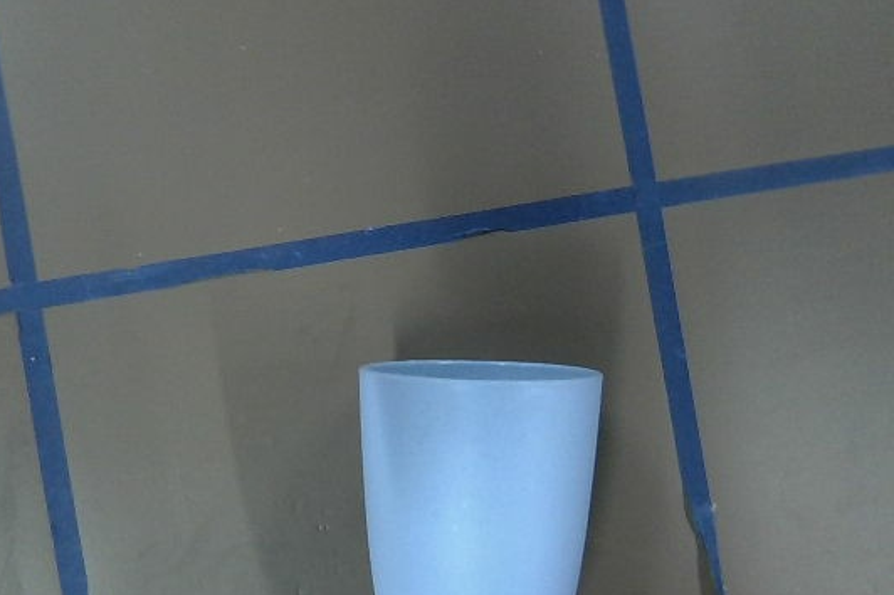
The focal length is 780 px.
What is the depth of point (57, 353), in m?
0.285
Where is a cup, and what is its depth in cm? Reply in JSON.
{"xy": [478, 446], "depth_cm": 22.4}
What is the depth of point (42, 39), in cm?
28.4
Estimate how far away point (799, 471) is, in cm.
30.1
